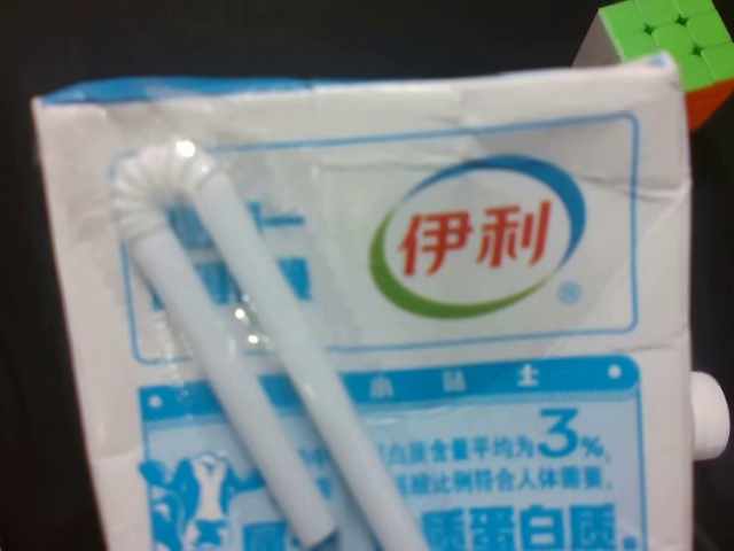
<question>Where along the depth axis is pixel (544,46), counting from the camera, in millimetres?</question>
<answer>437mm</answer>
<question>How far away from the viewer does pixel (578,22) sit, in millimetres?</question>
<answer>443mm</answer>
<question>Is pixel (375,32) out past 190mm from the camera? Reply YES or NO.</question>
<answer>YES</answer>
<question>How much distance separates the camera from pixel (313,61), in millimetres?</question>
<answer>423mm</answer>
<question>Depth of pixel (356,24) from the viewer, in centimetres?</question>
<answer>42.9cm</answer>
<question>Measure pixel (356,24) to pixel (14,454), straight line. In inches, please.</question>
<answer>12.2in</answer>
